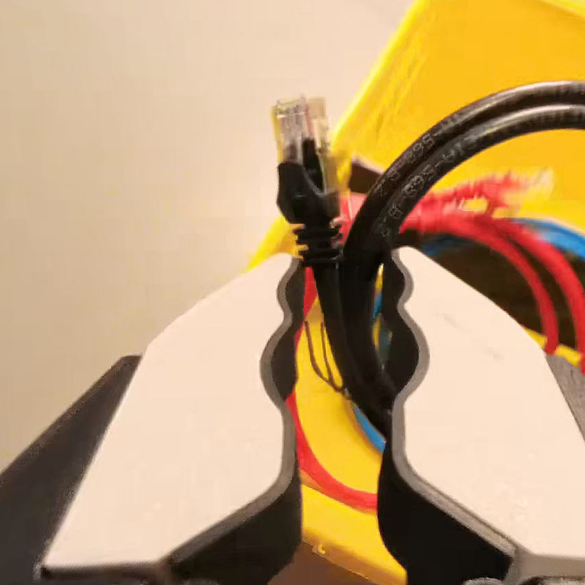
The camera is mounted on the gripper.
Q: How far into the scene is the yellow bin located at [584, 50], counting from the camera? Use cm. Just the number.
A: 29.6
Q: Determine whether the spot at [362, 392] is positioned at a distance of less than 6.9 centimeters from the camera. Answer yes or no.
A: No
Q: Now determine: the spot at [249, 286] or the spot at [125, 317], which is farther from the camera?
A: spot at [125, 317]
